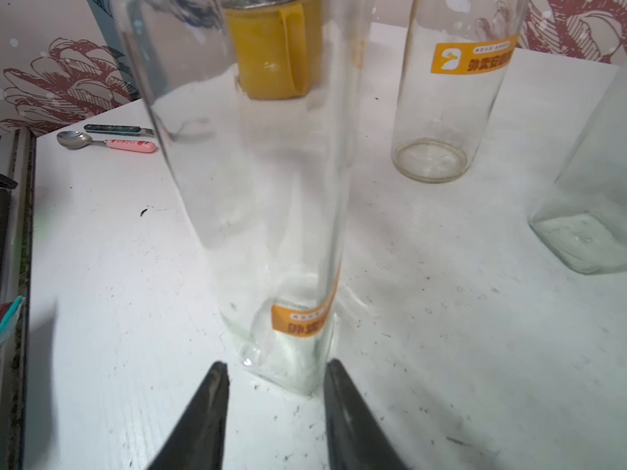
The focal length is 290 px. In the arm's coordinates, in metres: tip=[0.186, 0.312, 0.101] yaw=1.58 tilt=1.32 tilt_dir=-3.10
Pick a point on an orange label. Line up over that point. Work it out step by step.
Orange label: at (459, 58)
Where the gripper would land: (301, 447)
Offset right in the image ≈ 0.132 m
Offset up in the image ≈ 0.178 m
Image right, in the arm's axes = (cos(yaw), sin(yaw)) = (cos(1.58), sin(1.58)) = (-0.009, 1.000)
Image up, in the arm's axes = (-sin(yaw), cos(yaw)) = (-1.000, -0.009)
Move = offset right * image right + offset up * image up = 0.132 * (-0.009, 1.000) + 0.178 * (-1.000, -0.009) = (-0.179, 0.130) m
Goal = tip + move = (0.186, 0.312) + (-0.179, 0.130) = (0.007, 0.442) m
Length of the move = sqrt((-0.179)^2 + 0.130^2) = 0.221 m
Already lined up (within 0.02 m)? 0.221 >= 0.02, so no
